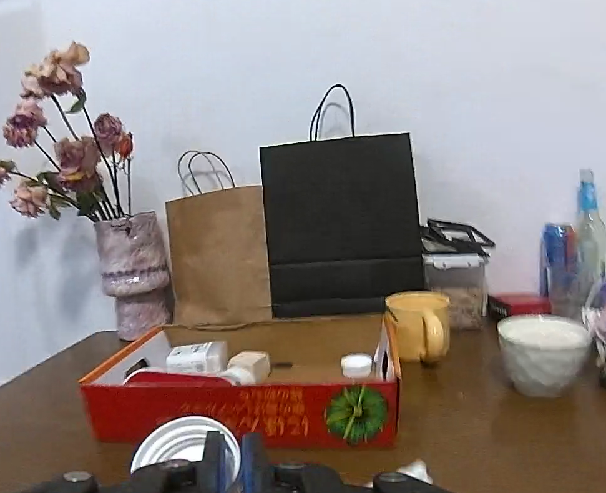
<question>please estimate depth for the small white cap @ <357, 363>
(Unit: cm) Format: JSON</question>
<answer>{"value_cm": 59}</answer>
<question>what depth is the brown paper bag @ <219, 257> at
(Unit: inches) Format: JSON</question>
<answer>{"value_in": 33}</answer>
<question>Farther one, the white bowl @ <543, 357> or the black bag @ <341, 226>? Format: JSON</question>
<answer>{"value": "black bag"}</answer>
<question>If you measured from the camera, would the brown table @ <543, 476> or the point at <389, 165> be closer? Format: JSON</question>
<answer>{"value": "brown table @ <543, 476>"}</answer>
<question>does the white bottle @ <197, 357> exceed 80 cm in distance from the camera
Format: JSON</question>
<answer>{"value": false}</answer>
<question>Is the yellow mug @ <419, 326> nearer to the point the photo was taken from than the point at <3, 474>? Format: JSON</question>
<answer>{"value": false}</answer>
